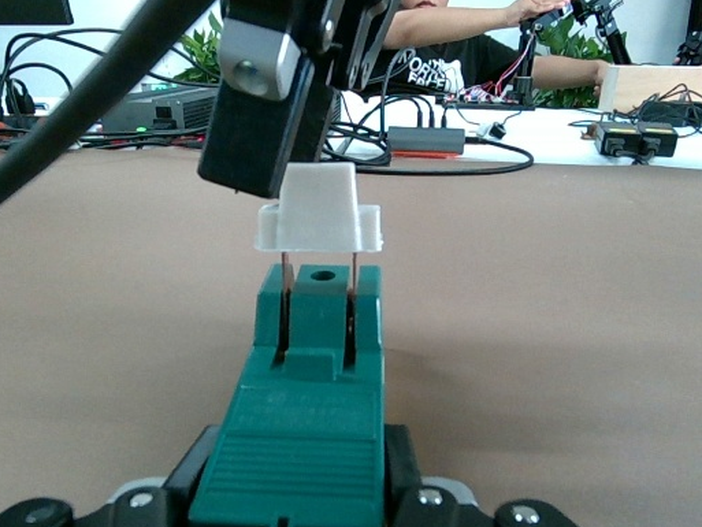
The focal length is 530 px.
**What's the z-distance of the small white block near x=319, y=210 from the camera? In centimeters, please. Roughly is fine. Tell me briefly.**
Depth: 17 centimetres.

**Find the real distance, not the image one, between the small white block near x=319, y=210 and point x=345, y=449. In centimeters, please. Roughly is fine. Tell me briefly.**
Looks like 8 centimetres.

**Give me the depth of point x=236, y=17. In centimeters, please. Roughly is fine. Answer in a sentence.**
It's about 13 centimetres away.

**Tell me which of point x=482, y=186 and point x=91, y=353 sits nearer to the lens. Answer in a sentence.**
It looks like point x=91, y=353 is nearer.

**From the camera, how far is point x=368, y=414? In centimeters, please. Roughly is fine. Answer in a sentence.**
The camera is 14 centimetres from point x=368, y=414.

